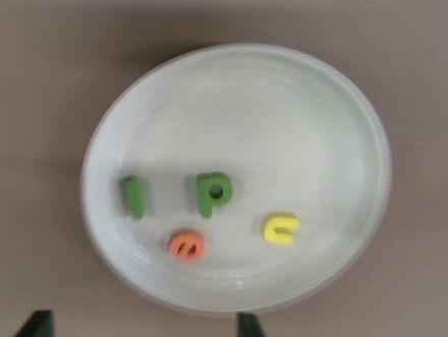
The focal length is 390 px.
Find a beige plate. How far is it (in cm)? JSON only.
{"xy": [344, 132], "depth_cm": 25.4}
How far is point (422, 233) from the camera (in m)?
0.303
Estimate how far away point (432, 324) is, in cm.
34.6
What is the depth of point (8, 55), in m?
0.247
